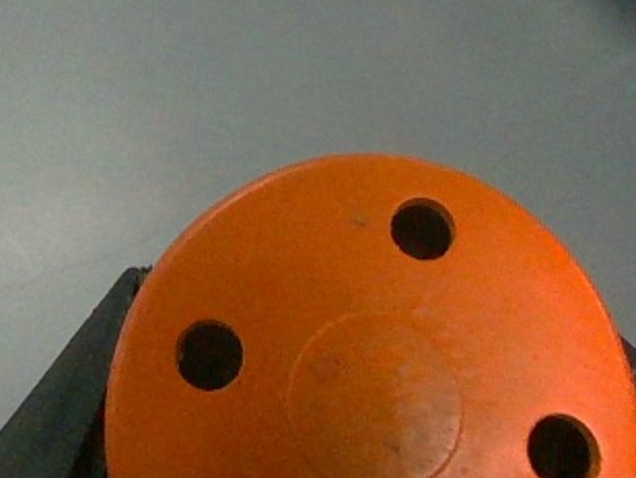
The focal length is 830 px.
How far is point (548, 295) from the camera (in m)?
0.072
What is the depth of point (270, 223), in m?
0.074
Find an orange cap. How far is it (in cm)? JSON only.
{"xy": [371, 388], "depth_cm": 6.8}
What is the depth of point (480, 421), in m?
0.067
